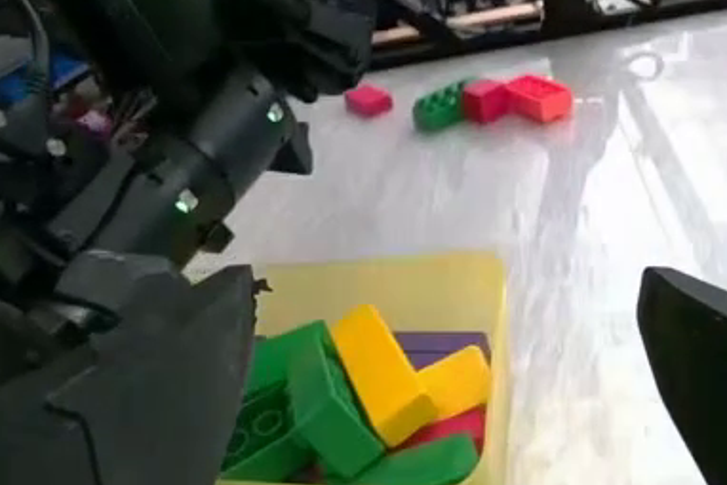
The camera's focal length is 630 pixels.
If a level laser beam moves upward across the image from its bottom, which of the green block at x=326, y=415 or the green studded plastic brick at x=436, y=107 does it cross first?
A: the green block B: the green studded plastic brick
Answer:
A
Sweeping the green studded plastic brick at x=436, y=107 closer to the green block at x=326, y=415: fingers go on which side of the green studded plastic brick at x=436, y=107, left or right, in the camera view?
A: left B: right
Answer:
B
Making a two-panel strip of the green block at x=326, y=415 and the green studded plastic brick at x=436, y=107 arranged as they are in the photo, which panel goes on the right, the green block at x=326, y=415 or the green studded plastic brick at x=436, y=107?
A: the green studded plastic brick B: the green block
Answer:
A
